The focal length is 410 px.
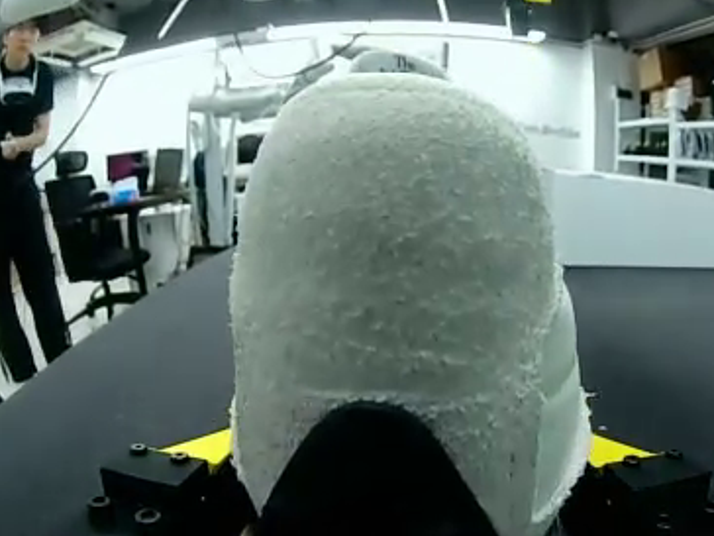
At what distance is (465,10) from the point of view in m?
3.99

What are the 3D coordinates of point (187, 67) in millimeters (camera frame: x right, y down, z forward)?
(-2125, -2419, 4356)

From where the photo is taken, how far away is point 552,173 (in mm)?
383

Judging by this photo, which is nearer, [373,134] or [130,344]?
[373,134]

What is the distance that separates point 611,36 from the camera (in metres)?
3.79

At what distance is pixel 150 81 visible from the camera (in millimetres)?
4395

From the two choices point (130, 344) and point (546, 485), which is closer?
point (546, 485)

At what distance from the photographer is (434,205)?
61 millimetres

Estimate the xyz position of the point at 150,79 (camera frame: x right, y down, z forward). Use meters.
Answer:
(-2.662, -2.352, 4.388)

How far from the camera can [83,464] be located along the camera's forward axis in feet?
0.44

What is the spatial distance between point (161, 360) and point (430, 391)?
0.22 meters

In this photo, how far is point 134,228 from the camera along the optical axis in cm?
180.9

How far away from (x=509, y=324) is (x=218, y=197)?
220.1 centimetres

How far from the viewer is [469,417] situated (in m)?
0.06

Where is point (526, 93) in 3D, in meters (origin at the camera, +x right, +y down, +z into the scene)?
(1.880, -2.031, 4.177)

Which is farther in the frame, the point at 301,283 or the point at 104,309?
the point at 104,309

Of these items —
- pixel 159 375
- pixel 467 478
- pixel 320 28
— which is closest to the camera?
pixel 467 478

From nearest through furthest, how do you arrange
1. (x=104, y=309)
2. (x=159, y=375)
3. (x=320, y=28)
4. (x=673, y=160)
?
(x=159, y=375) < (x=104, y=309) < (x=673, y=160) < (x=320, y=28)

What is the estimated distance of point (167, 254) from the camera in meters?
2.36

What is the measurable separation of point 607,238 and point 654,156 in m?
4.44

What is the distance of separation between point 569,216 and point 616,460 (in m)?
0.37

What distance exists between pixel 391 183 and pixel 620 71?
219.60 inches

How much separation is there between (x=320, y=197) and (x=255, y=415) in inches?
1.59
